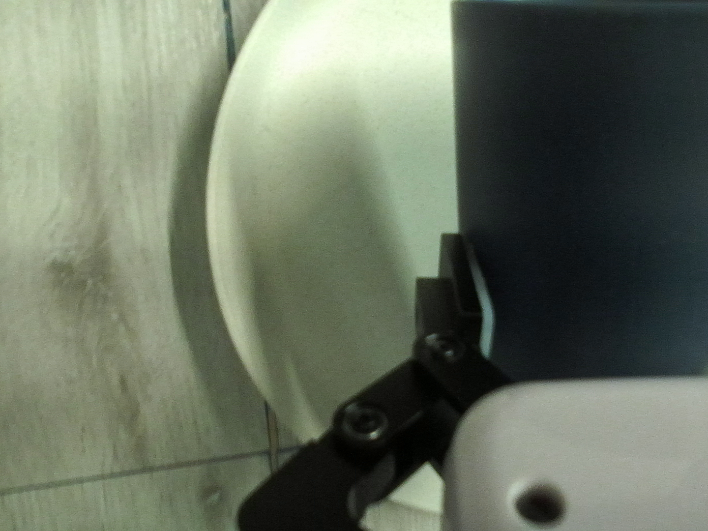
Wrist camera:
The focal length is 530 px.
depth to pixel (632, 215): 10.1 cm
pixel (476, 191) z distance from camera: 12.4 cm
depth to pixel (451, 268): 12.7 cm
